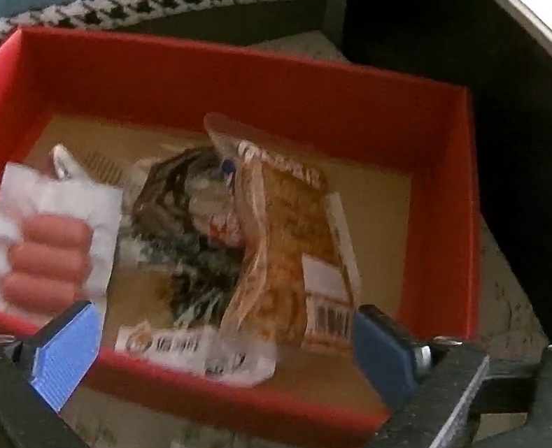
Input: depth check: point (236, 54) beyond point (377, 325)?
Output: Yes
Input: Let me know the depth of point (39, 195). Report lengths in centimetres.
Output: Approximately 24.4 cm
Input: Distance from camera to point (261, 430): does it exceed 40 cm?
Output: No
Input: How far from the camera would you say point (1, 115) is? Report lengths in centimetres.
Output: Approximately 27.8 cm
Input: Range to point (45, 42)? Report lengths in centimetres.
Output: Approximately 28.0 cm
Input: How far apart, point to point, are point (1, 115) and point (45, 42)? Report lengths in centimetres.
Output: Approximately 5.2 cm
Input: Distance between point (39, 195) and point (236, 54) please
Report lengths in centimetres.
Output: Approximately 12.6 cm
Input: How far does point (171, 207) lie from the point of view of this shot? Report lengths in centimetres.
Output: Approximately 26.7 cm
